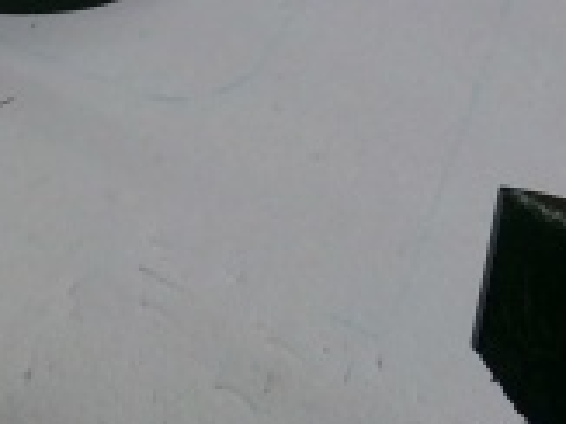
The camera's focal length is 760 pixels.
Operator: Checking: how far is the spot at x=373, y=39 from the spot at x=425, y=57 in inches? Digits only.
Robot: 0.8
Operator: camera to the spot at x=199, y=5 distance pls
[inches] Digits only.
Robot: 11.2
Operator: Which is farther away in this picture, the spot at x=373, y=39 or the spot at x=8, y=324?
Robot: spot at x=373, y=39
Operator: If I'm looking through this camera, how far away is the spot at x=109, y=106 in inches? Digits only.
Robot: 9.3
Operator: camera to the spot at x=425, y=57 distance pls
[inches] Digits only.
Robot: 11.5
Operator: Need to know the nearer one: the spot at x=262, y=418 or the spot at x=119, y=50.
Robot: spot at x=262, y=418
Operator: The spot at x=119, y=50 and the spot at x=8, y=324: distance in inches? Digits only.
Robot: 4.6
